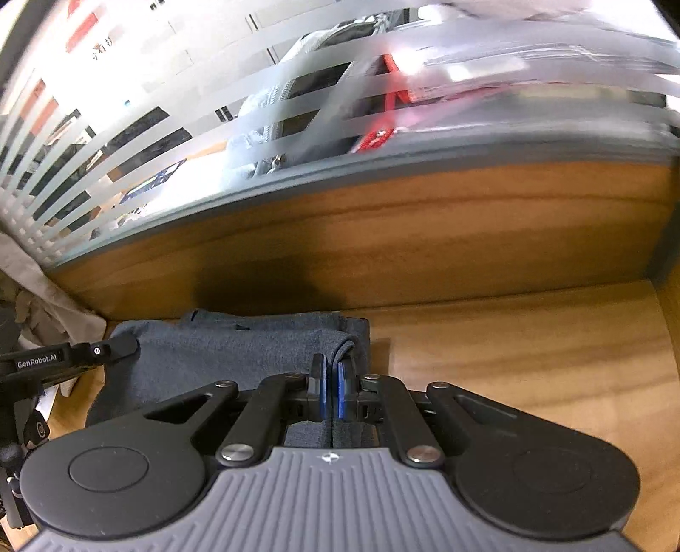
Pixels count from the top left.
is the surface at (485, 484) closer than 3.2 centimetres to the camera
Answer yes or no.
no
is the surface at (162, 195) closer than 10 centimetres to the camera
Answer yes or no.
no
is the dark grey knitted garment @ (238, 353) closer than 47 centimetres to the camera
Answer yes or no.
yes
